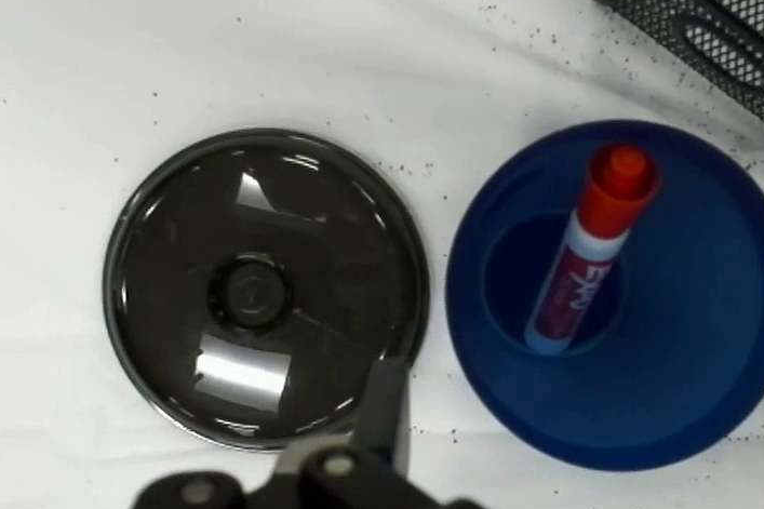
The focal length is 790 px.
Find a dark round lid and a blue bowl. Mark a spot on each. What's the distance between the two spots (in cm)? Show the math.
Dark round lid: pixel (263, 270), depth ≈ 29.5 cm
Blue bowl: pixel (638, 351), depth ≈ 27.7 cm
Gap in the image plane ≈ 13.9 cm
Depth gap = 29.5 − 27.7 = 1.8 cm
Total distance = √(gap in the image plane² + depth gap²) = √(13.9² + 1.8²) = 14.0 cm
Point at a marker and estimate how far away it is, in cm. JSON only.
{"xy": [624, 176], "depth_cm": 19.1}
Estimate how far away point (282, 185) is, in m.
0.294
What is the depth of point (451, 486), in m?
0.308
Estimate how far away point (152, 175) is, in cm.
28.9
